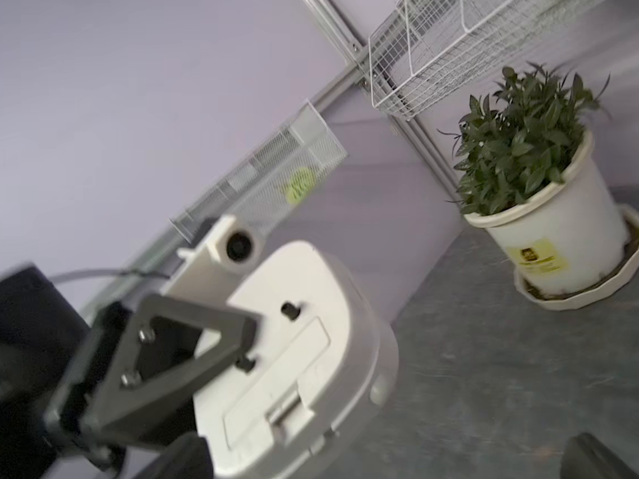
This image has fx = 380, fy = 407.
Q1. how about the flat rectangular cover at 275,381, is it farther than 9 centimeters from the camera
Answer yes or no.
A1. yes

Q2. Say the depth of point 96,34.
A2. 67.5 centimeters

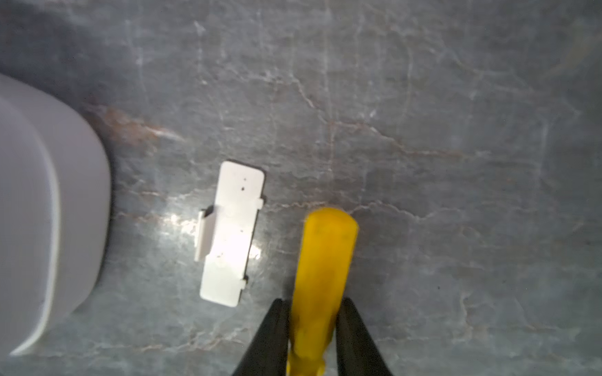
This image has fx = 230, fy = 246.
Q3. how about point 79,135, is it farther than 6 centimeters from the camera
Answer yes or no.
A3. yes

Q4. Say the depth of the loose white cover at 230,231.
A4. 9.5 centimeters

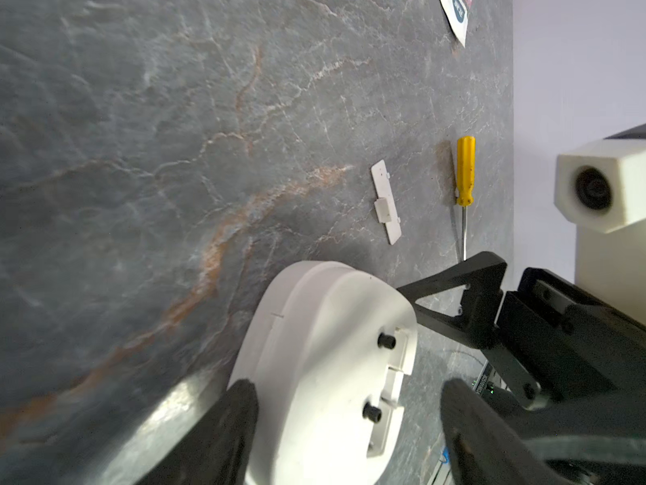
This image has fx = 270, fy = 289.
Q5. how about the screwdriver at 465,176, is it farther than 50 centimeters from the camera
Answer yes or no.
A5. no

Q6. Say the depth of point 363,198.
A6. 17.7 centimeters

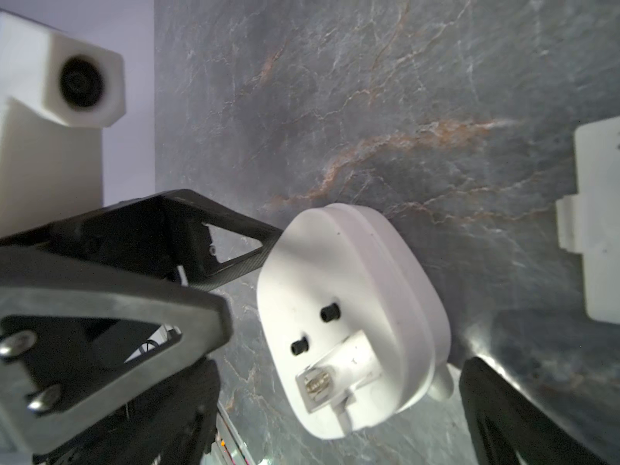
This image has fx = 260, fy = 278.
Q7. how about the metal contact at 317,382, is it farther than 20 centimeters from the camera
Answer yes or no.
A7. no

Q8. Say the depth of point 445,312.
A8. 11.0 centimeters

